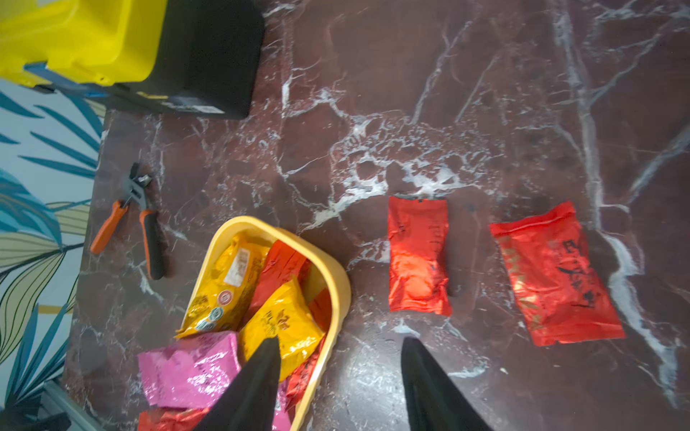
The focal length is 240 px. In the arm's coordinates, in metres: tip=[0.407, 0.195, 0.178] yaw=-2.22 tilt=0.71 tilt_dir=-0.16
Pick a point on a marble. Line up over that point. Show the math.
Marble: pixel (509, 108)
Where the gripper would land: (397, 293)
Offset right in the picture ≈ 0.104 m
Offset up in the picture ≈ 0.158 m
Picture right, in the arm's axes = (cos(yaw), sin(yaw)) = (cos(-2.22), sin(-2.22)) = (-0.605, -0.797)
Picture up, in the arm's axes = (-sin(yaw), cos(yaw)) = (0.797, -0.605)
Move = offset right · picture right + offset up · picture up = 0.104 · (-0.605, -0.797) + 0.158 · (0.797, -0.605) = (0.063, -0.178) m
Goal = tip + move = (0.407, 0.195) + (0.063, -0.178) = (0.470, 0.017) m
Length of the move = √(0.063² + (-0.178)²) = 0.189 m
Lined up already (within 0.02 m)? 0.189 ≥ 0.02, so no
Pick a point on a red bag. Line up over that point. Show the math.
Red bag: pixel (286, 265)
Where the gripper would land: (397, 293)
Offset right in the picture ≈ -0.121 m
Offset up in the picture ≈ 0.021 m
Picture right, in the arm's axes = (cos(yaw), sin(yaw)) = (cos(-2.22), sin(-2.22)) = (-0.605, -0.797)
Picture up, in the arm's axes = (-sin(yaw), cos(yaw)) = (0.797, -0.605)
Move = offset right · picture right + offset up · picture up = -0.121 · (-0.605, -0.797) + 0.021 · (0.797, -0.605) = (0.090, 0.084) m
Goal = tip + move = (0.407, 0.195) + (0.090, 0.084) = (0.497, 0.279) m
Length of the move = √(0.090² + 0.084²) = 0.123 m
Lined up already (within 0.02 m)? 0.123 ≥ 0.02, so no
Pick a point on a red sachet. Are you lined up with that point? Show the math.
Red sachet: pixel (561, 297)
Where the gripper would land: (397, 293)
Offset right in the picture ≈ 0.117 m
Offset up in the picture ≈ 0.007 m
Picture right, in the arm's axes = (cos(yaw), sin(yaw)) = (cos(-2.22), sin(-2.22)) = (-0.605, -0.797)
Picture up, in the arm's axes = (-sin(yaw), cos(yaw)) = (0.797, -0.605)
Move = offset right · picture right + offset up · picture up = 0.117 · (-0.605, -0.797) + 0.007 · (0.797, -0.605) = (-0.065, -0.097) m
Goal = tip + move = (0.407, 0.195) + (-0.065, -0.097) = (0.342, 0.098) m
Length of the move = √((-0.065)² + (-0.097)²) = 0.117 m
Lined up (within 0.02 m)? 0.117 ≥ 0.02, so no
